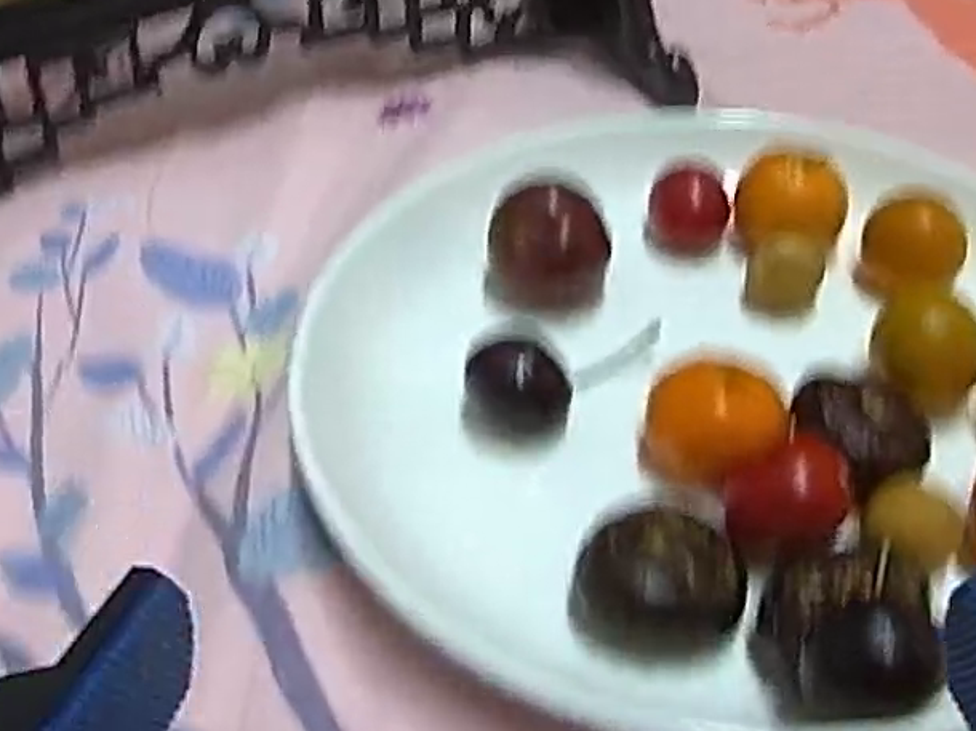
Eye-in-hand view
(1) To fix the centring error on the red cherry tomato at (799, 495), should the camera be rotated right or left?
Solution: right
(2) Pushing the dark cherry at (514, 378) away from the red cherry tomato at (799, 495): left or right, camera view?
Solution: left
